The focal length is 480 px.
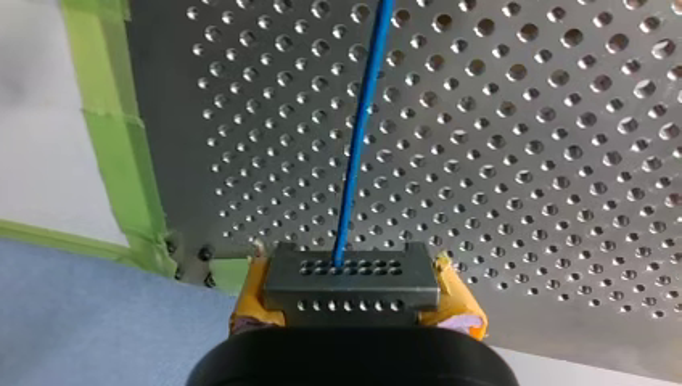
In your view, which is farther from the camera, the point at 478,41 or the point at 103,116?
the point at 103,116

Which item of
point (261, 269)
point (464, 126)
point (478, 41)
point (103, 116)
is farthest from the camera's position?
point (103, 116)

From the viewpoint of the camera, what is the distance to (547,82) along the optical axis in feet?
0.79

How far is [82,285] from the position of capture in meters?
0.47

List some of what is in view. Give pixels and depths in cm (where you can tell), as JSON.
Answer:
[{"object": "table", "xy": [521, 161], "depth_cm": 27.2}, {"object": "connector", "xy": [351, 279], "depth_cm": 11.5}, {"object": "blue cable", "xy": [362, 127]}]

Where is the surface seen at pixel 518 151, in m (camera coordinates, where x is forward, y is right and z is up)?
(0.268, 0.097, 0.030)

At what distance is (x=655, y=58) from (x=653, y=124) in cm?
3.6

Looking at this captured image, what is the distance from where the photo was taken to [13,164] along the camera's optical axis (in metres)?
0.37

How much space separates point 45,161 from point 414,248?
337 millimetres

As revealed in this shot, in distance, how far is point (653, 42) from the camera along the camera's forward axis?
0.721ft

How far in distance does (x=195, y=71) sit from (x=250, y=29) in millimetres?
46

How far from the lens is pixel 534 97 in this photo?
0.25m

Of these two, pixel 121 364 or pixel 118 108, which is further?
pixel 121 364

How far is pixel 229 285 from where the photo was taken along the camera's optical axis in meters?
0.39

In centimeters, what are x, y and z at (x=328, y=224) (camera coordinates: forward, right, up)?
(33.4, -1.0, -1.2)

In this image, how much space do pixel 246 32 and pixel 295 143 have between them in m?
0.07

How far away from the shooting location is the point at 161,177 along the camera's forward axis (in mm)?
340

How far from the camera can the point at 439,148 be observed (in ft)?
0.92
